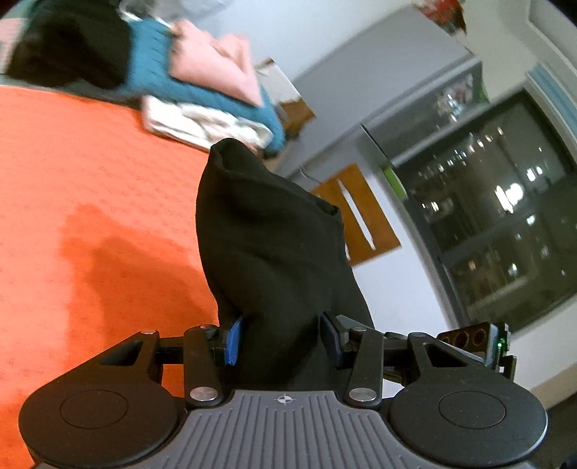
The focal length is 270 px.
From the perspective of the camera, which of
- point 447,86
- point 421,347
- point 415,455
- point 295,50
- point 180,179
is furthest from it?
point 295,50

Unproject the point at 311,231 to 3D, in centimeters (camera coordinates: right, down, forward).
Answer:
(1.7, -1.3, 17.5)

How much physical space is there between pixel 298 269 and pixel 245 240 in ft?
0.120

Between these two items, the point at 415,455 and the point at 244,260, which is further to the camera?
the point at 244,260

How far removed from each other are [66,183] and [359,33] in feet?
5.043

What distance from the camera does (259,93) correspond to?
48.2 cm

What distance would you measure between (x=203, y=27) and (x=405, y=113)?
3.304ft

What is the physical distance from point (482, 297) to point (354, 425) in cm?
185.8

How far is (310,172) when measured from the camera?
133.2cm

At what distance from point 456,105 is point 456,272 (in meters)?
1.029

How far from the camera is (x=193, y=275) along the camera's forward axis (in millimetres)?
350

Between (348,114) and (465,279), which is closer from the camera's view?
(348,114)

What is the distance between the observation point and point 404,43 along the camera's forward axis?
953mm

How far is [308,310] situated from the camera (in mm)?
149

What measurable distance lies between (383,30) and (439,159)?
91.4cm

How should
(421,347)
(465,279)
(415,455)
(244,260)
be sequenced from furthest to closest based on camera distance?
(465,279), (244,260), (421,347), (415,455)

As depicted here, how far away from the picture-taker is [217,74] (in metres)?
0.395

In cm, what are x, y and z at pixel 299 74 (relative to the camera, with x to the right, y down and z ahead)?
(8.6, -99.9, 129.6)

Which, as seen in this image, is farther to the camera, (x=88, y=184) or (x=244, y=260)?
(x=88, y=184)

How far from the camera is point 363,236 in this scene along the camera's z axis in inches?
42.72

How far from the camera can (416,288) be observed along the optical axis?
1.567 metres

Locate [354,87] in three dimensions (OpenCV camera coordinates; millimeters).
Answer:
(344, -811, 1130)

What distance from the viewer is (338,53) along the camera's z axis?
1.159 meters
